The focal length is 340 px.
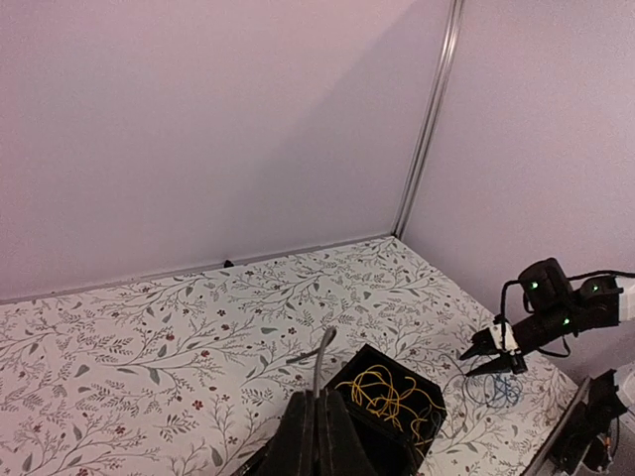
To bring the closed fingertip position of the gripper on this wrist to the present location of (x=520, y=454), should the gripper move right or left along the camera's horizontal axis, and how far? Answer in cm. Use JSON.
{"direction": "right", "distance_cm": 35.5}

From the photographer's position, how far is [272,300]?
0.69m

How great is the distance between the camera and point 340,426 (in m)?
0.07

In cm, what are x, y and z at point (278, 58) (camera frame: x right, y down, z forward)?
(-7.2, -35.1, 61.3)

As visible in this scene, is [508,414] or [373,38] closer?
[508,414]

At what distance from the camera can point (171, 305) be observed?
0.62 m

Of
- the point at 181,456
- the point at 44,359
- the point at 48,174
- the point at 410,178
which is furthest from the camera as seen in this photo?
the point at 410,178

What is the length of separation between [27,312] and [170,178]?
1.352 ft

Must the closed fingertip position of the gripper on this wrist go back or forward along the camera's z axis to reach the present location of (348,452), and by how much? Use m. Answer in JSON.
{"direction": "back", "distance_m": 0.033}

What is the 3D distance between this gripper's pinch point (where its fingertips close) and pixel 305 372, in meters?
0.49

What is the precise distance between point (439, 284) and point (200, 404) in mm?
654

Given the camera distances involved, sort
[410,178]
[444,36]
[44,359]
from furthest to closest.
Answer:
[410,178] → [444,36] → [44,359]

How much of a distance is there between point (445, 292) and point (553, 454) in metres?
0.49

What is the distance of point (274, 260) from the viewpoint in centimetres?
82.3

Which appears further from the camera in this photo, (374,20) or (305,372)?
(374,20)

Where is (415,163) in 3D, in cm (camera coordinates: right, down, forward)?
(30.3, -21.2, 97.5)

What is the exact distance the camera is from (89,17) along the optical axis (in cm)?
39.2

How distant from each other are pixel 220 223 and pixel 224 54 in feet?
1.20

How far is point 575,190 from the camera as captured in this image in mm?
605

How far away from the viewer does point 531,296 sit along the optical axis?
1.459 ft

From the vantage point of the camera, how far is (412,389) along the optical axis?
1.561 ft

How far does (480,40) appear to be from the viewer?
2.389 ft

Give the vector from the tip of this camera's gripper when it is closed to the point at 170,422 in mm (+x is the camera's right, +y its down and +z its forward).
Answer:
(-211, 225, 317)

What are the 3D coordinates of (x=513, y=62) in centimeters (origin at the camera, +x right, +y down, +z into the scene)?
(49.7, -42.6, 67.2)

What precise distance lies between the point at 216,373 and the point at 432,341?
17.07 inches

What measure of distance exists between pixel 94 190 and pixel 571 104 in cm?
101.8

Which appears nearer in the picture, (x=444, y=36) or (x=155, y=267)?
(x=155, y=267)
